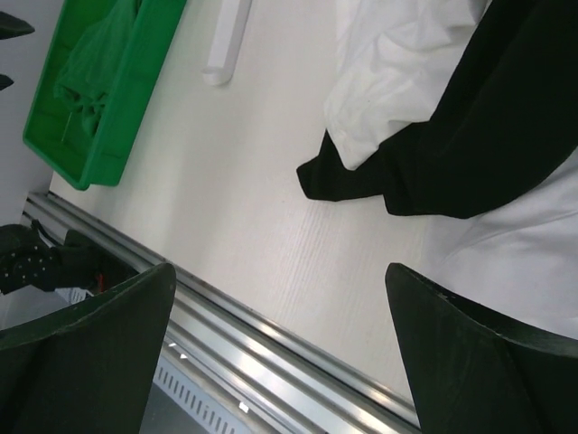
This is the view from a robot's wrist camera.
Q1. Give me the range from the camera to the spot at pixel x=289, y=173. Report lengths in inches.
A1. 15.4

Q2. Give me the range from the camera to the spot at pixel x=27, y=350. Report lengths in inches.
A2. 2.5

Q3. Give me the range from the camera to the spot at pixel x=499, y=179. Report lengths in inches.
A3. 9.1

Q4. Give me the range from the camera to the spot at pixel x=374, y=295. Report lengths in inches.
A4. 12.9

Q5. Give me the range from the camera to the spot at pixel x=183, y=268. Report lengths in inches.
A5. 18.3

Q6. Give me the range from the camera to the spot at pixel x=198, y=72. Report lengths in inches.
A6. 19.2

